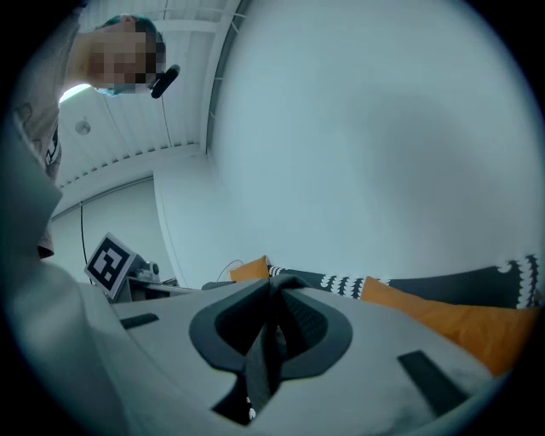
Tell me: the spot at pixel [211, 134] or the spot at pixel [255, 158], which is nearer the camera? Answer in a sentence. Answer: It's the spot at pixel [255, 158].
Tell me: the spot at pixel [239, 243] or the spot at pixel [369, 204], which is nearer the camera? Answer in a sentence. Answer: It's the spot at pixel [369, 204].
Tell me: the spot at pixel [192, 162] or the spot at pixel [188, 236], which is nearer the camera? Answer in a sentence. Answer: It's the spot at pixel [188, 236].
From the camera, how far is the spot at pixel [329, 166], in centimeters? A rough figure will do. Tell me briefly. Answer: Close to 45 centimetres.
